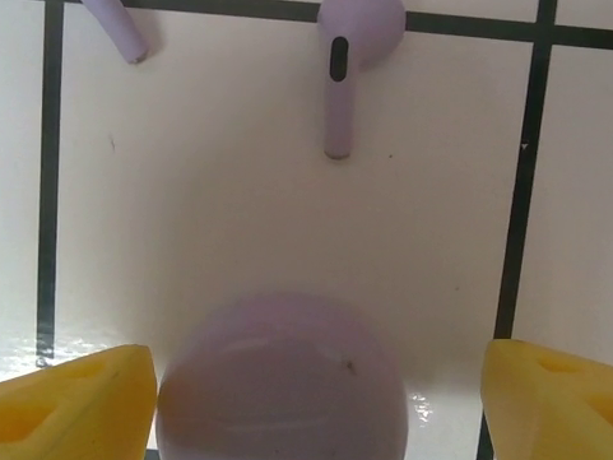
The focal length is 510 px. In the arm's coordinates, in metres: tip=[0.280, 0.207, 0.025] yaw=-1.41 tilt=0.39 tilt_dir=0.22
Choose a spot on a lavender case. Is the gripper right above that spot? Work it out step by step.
Lavender case: at (282, 395)
Going straight down, the gripper lands at: (317, 369)
Offset right in the picture: about -0.006 m
Offset up in the picture: about -0.004 m
Picture right, in the arm's axes = (cos(yaw), sin(yaw)) = (cos(-1.41), sin(-1.41)) = (0.160, -0.987)
Picture up, in the arm's axes = (-sin(yaw), cos(yaw)) = (0.987, 0.160)
Move = offset right * picture right + offset up * picture up = -0.006 * (0.160, -0.987) + (-0.004) * (0.987, 0.160) = (-0.005, 0.005) m
Goal = tip + move = (0.280, 0.207) + (-0.005, 0.005) = (0.275, 0.212) m
Distance to move = sqrt((-0.005)^2 + 0.005^2) = 0.007 m
Lined up (within 0.02 m)? 0.007 < 0.02, so yes
